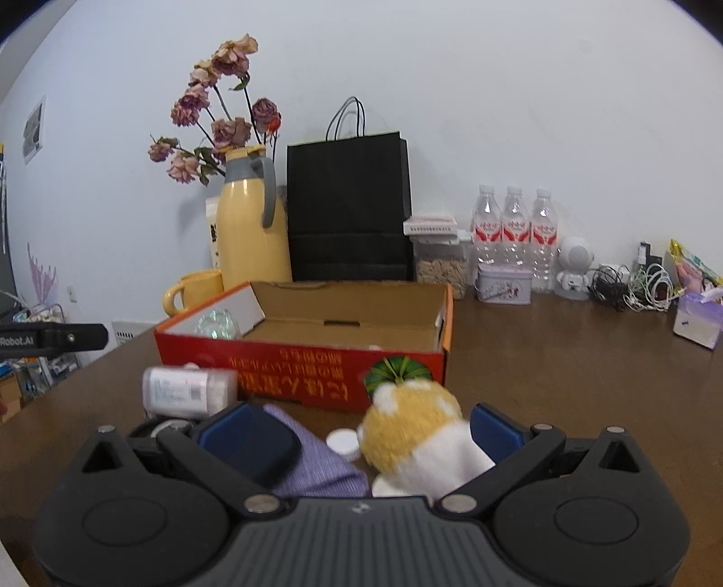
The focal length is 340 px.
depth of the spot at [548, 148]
574mm
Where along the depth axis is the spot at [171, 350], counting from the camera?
342mm
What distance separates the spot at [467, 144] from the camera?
625mm
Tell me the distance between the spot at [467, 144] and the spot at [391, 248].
297mm
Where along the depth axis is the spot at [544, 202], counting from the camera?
593mm
